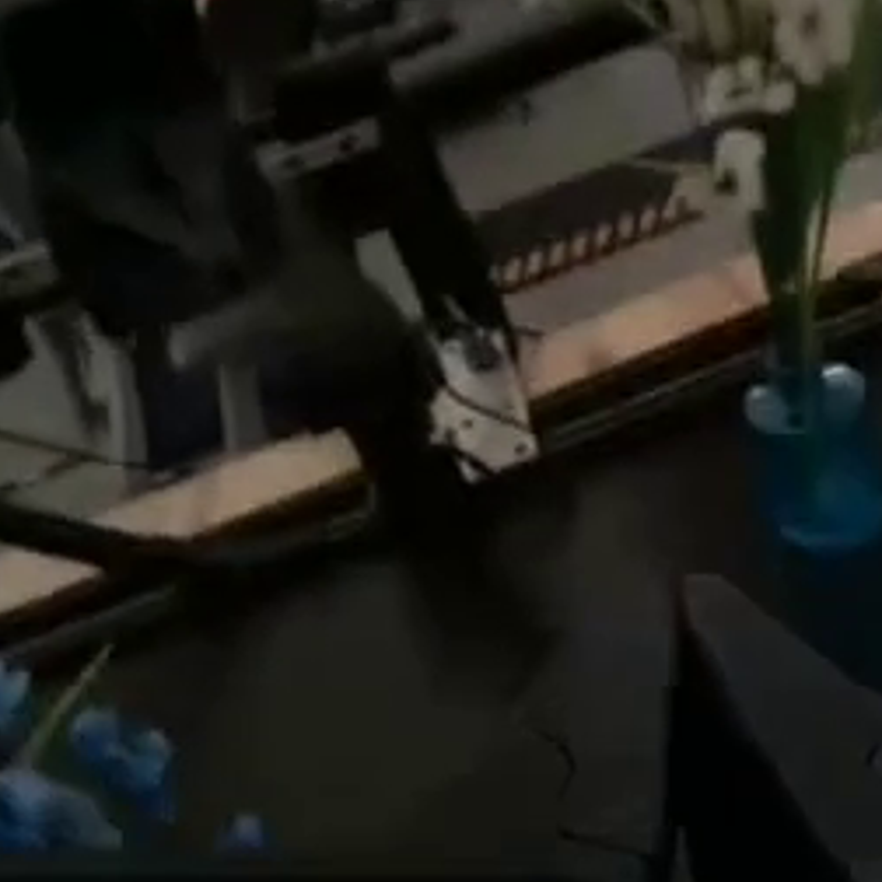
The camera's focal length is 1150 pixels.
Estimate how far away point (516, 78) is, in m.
1.093
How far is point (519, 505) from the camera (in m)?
0.729
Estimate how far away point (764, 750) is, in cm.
7.1
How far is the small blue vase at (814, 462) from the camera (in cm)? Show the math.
True span ≈ 5.8 cm
Opposite edges: (760, 475), (872, 450)
Apparent span = sqrt((872 - 760)^2 + (475 - 450)^2) = 115 px
Depth = focal length * true span / apparent span = 1150 * 5.8 / 115 = 58.0 cm
